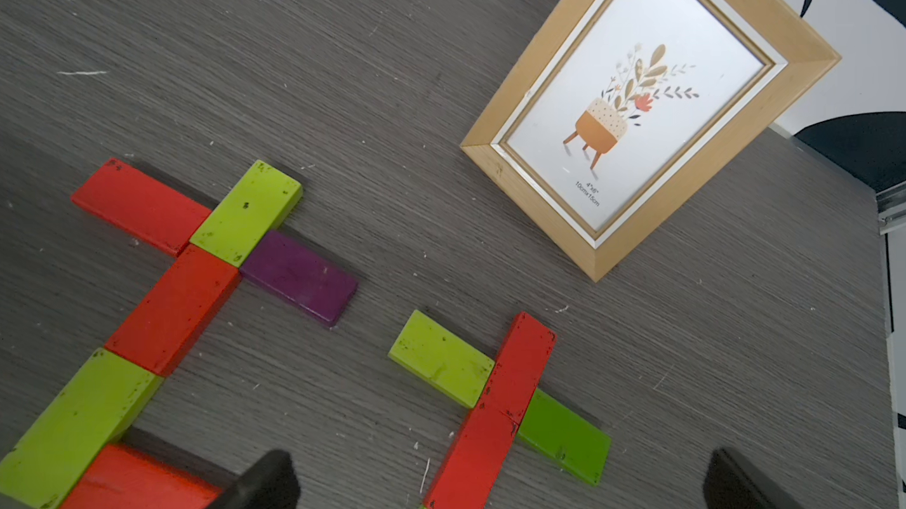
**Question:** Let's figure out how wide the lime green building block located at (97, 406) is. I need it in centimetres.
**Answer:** 3.0 cm.

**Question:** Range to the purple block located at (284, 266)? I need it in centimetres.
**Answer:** 24.7 cm.

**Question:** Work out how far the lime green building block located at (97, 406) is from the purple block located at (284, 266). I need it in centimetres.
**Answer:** 9.8 cm.

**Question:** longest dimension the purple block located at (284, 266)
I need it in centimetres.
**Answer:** 6.0 cm.

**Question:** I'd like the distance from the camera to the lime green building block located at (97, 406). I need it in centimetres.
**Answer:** 20.0 cm.

